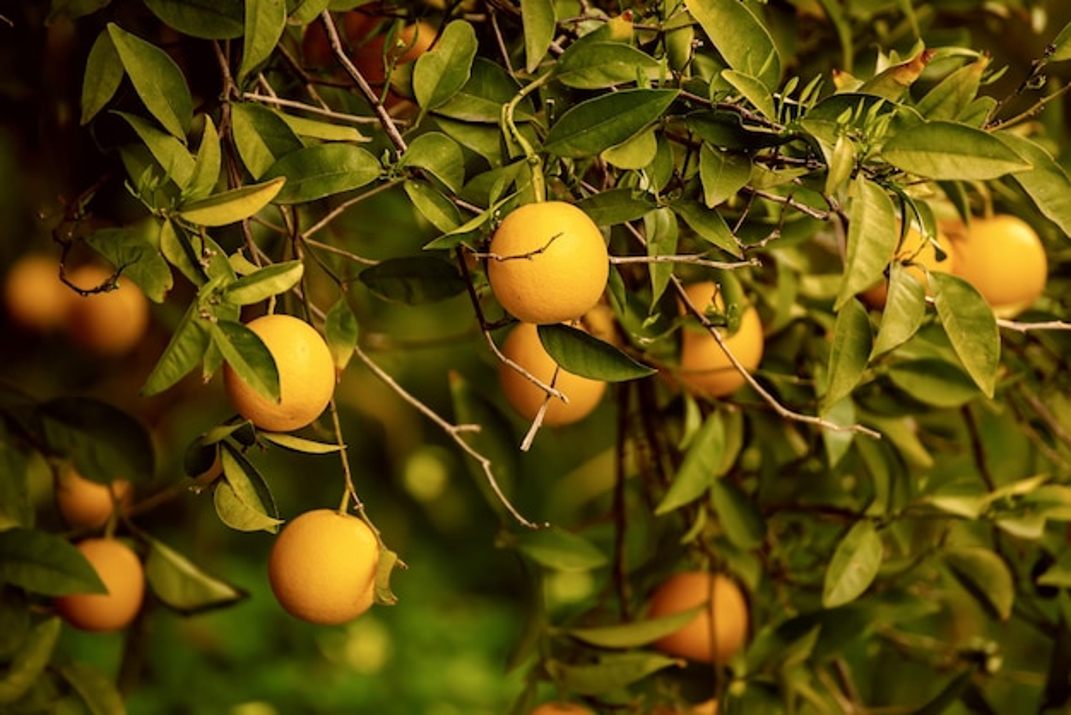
The longest side of the sunlit leaf at 606,120 is approximately 0.087 m.
The width across the sunlit leaf at 606,120 works out to 0.032 m.
The ripe orange at 548,262 is roughly 0.073 m across.
The physical length of the green leaf at 952,153 comes to roughly 0.088 m.
